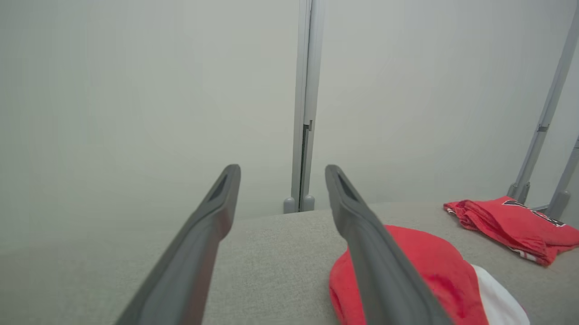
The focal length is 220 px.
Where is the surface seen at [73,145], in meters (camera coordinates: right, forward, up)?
(-0.550, 0.548, 0.028)

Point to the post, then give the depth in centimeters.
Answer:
(306, 113), 67.3 centimeters

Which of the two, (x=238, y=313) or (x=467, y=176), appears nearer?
(x=238, y=313)

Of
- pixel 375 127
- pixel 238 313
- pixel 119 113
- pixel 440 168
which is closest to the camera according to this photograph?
pixel 238 313

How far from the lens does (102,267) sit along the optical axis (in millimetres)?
304

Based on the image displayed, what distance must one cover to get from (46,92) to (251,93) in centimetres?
48.5

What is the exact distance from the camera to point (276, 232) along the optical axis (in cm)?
38.7

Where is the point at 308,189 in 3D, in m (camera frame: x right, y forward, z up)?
(0.068, 0.764, -0.115)

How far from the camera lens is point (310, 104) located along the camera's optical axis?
2.178 feet

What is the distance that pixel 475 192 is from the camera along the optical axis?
37.40 inches

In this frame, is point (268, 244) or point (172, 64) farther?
point (172, 64)

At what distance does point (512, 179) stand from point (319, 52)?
3.547ft

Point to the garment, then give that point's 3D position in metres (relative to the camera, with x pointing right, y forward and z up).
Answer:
(429,262), at (0.145, 0.224, -0.110)

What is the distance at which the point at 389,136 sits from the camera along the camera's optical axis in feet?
2.497

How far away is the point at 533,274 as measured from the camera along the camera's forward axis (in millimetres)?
300

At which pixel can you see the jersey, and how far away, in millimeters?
[510,221], 381 millimeters

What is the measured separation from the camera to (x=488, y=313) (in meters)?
0.178

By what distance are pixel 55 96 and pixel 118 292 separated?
0.525 m

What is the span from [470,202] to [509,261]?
4.67 inches

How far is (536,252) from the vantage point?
313mm
